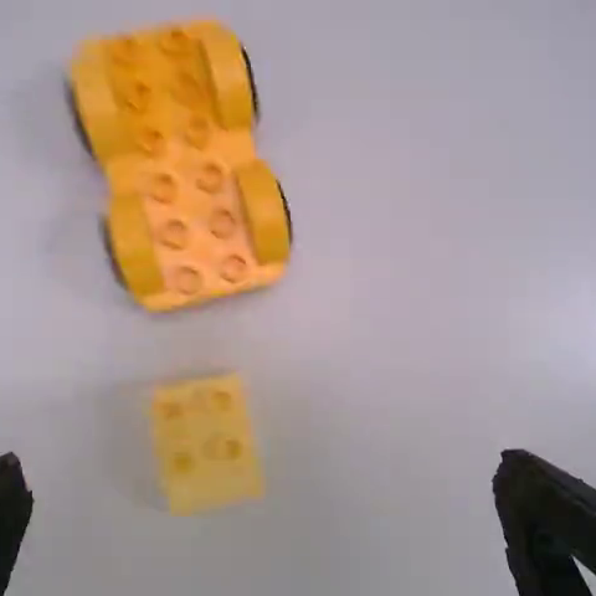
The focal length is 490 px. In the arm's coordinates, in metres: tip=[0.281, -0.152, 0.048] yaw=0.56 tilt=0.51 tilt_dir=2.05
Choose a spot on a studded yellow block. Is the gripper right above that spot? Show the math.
Studded yellow block: pixel (205, 447)
Going straight down, the gripper lands at: (253, 407)
Gap right in the image ≈ -0.017 m
Gap up in the image ≈ -0.010 m
Image right, in the arm's axes = (cos(yaw), sin(yaw)) = (cos(0.56), sin(0.56)) = (0.847, 0.531)
Image up, in the arm's axes = (-sin(yaw), cos(yaw)) = (-0.531, 0.847)
Move = gap right × image right + gap up × image up = -0.017 × (0.847, 0.531) + (-0.010) × (-0.531, 0.847) = (-0.009, -0.017) m
Goal = tip + move = (0.281, -0.152) + (-0.009, -0.017) = (0.272, -0.169) m
Length of the move = √((-0.009)² + (-0.017)²) = 0.019 m
Lined up (within 0.02 m)? 0.019 < 0.02, so yes
